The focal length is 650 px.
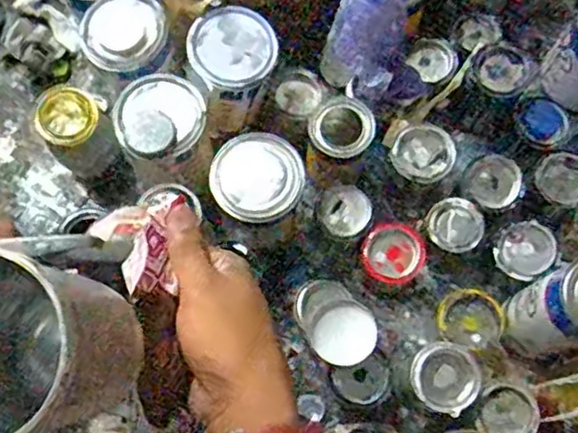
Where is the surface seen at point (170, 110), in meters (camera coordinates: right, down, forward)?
(-0.135, -0.121, 0.746)

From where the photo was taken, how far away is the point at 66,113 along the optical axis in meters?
0.760

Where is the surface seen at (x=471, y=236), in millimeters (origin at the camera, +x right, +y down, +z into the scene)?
(215, 25, 772)

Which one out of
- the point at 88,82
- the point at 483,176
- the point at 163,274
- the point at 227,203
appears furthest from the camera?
the point at 88,82

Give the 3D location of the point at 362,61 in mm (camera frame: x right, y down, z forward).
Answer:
(84, -177, 766)

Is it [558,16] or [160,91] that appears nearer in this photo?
[160,91]

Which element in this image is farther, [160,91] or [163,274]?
[160,91]

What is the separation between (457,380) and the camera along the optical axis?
2.275ft

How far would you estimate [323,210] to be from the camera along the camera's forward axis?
2.566 feet

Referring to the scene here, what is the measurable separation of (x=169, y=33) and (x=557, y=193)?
507 mm

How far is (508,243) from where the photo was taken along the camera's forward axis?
2.533 ft

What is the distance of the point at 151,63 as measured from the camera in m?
0.780

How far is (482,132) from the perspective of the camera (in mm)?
837

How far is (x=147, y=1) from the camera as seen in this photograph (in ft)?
2.606

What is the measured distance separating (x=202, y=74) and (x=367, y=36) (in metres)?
0.192

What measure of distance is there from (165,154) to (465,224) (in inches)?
14.18

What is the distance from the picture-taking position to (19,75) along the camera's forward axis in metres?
0.914

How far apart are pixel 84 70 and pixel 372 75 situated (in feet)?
1.337

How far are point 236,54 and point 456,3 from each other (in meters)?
0.293

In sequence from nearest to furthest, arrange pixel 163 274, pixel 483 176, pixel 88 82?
pixel 163 274
pixel 483 176
pixel 88 82

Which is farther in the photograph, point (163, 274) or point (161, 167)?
point (161, 167)

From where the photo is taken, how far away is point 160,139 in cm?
73.7

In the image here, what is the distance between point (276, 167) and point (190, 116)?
4.59 inches
